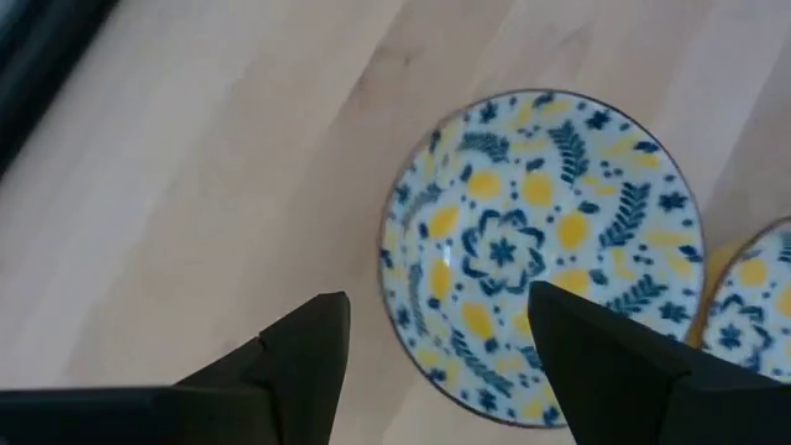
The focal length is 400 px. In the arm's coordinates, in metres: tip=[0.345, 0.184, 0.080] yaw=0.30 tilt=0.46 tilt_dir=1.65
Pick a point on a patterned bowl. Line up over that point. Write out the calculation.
Patterned bowl: pixel (539, 195)
Where the gripper would land: (411, 287)
Gap right in the picture ~ 0.064 m
Gap up in the picture ~ 0.040 m
Picture right, in the arm's axes = (cos(yaw), sin(yaw)) = (cos(0.30), sin(0.30)) = (0.955, 0.296)
Picture up, in the arm's axes = (-sin(yaw), cos(yaw)) = (-0.296, 0.955)
Move = gap right * picture right + gap up * picture up = 0.064 * (0.955, 0.296) + 0.040 * (-0.296, 0.955) = (0.049, 0.057) m
New position = tip + move = (0.345, 0.184) + (0.049, 0.057) = (0.394, 0.241) m
Length of the move = sqrt(0.049**2 + 0.057**2) = 0.075 m
Lined up to begin with (within 0.02 m)? 0.075 >= 0.02, so no
